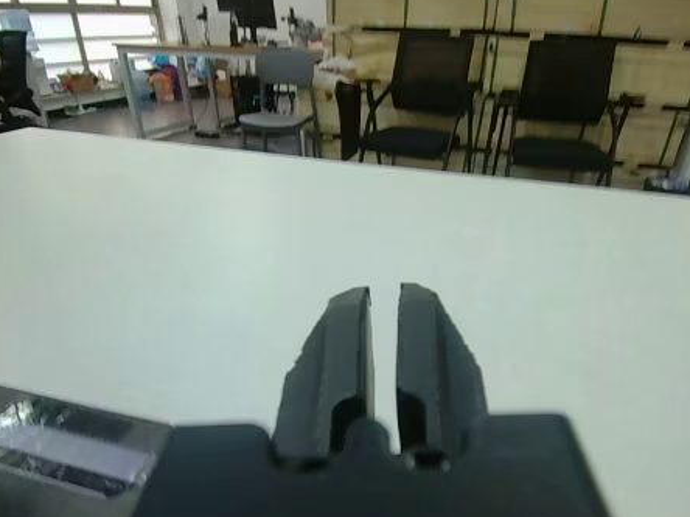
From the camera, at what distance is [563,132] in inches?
99.94

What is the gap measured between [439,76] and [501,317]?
100.83 inches

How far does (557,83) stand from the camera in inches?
93.88

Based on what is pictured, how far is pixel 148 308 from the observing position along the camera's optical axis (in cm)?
33.4

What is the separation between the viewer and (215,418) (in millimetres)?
231

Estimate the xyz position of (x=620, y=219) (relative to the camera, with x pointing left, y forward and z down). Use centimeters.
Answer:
(-30.7, 49.9, -4.4)

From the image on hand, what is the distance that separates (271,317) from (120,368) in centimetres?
9.6

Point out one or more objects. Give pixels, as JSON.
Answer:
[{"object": "lidded box", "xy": [27, 460]}]

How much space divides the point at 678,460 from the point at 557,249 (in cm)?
25.5

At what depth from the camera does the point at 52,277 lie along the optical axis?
0.379 meters

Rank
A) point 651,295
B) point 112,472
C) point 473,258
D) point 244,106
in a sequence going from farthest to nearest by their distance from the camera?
point 244,106
point 473,258
point 651,295
point 112,472

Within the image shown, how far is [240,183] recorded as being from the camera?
0.613m

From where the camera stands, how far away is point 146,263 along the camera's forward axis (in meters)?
0.404

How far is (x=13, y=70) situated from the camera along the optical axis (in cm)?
250.4

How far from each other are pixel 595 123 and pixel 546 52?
44.7cm

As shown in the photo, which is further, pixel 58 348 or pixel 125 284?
pixel 125 284

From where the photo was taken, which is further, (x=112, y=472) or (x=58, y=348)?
(x=58, y=348)

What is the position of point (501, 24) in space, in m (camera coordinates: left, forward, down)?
(-0.861, 2.634, -1.279)
